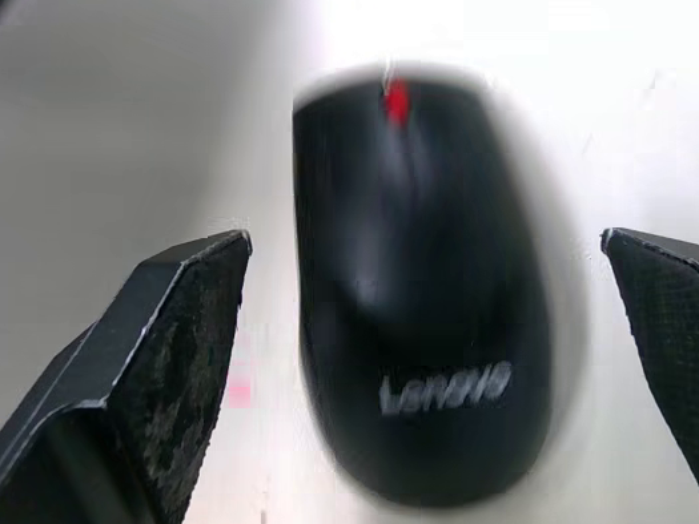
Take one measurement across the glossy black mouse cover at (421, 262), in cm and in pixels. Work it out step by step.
Actual size: about 11.1 cm
Edge pixels: (414, 75), (431, 506)
Size in pixels = sqrt((431 - 414)^2 + (506 - 75)^2) = 431 px
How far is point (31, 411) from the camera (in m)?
0.054
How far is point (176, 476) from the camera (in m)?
0.067
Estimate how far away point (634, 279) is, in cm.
9.0
